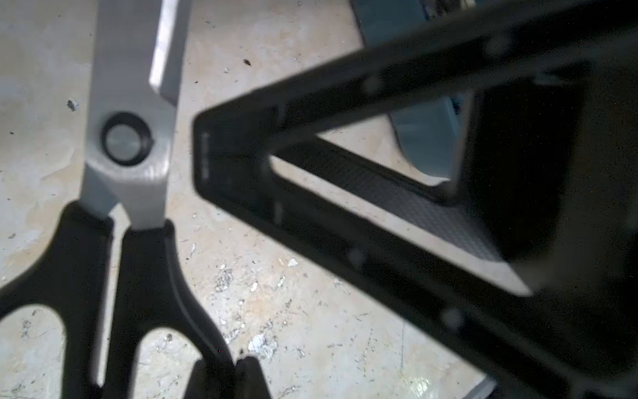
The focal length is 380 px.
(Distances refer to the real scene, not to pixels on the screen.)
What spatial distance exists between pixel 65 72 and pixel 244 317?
0.189m

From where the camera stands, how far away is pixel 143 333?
7.2 cm

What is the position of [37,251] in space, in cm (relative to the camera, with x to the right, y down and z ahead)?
(-15.9, 2.8, 18.8)

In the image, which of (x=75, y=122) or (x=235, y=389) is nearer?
(x=235, y=389)

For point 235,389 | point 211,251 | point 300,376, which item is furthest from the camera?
point 300,376

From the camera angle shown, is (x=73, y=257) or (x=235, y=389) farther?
(x=235, y=389)

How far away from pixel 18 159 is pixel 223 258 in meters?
0.137

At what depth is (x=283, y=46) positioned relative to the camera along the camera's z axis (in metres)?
0.269

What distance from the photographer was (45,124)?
0.607ft

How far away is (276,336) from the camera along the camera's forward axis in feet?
0.923

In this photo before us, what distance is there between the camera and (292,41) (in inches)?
10.77

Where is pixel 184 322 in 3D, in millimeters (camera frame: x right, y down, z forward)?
(-27, 23, 74)

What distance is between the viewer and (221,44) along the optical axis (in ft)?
0.794

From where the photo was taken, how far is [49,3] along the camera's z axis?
0.593 feet

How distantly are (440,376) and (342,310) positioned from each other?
12.5 centimetres

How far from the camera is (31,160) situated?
0.598 ft

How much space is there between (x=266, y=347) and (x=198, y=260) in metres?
0.080

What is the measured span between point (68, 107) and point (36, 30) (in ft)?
0.145

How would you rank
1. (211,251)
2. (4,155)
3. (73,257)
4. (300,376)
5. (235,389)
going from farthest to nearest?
1. (300,376)
2. (211,251)
3. (4,155)
4. (235,389)
5. (73,257)

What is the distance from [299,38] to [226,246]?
0.153 metres

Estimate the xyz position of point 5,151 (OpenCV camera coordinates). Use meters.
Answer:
(-0.172, -0.023, 0.175)

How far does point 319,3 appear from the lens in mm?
284
